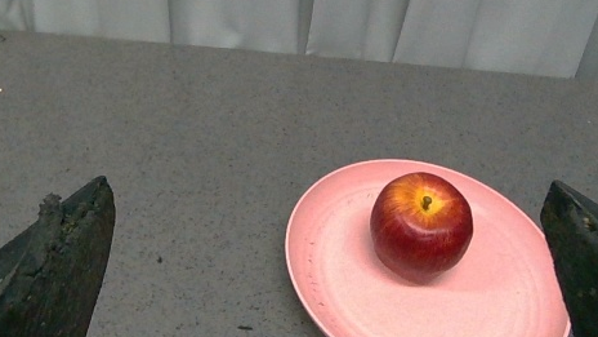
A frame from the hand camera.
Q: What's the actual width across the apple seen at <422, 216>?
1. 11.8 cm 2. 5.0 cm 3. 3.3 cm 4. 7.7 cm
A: 4.
